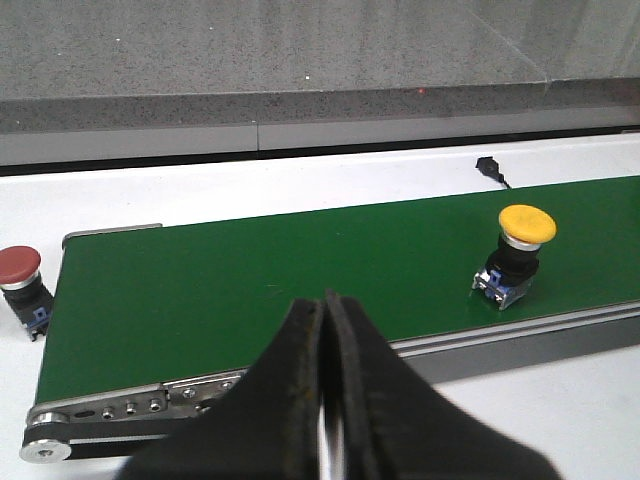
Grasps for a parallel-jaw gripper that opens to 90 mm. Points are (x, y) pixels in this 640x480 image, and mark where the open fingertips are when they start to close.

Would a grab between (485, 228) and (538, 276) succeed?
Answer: Yes

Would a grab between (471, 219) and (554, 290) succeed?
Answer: Yes

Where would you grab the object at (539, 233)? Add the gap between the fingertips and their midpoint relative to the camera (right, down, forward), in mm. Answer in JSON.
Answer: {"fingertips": [[475, 234], [554, 267]], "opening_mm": 60, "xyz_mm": [145, 25, 370]}

